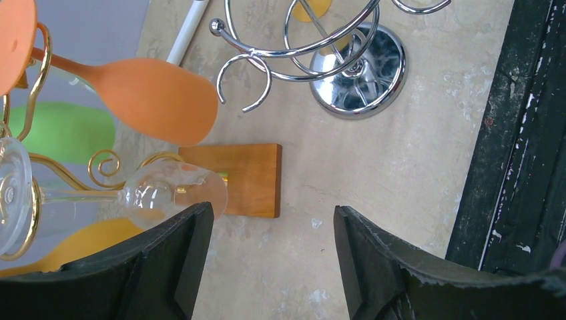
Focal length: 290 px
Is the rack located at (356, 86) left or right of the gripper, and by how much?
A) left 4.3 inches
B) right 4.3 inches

B

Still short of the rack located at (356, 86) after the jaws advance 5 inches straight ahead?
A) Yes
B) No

A

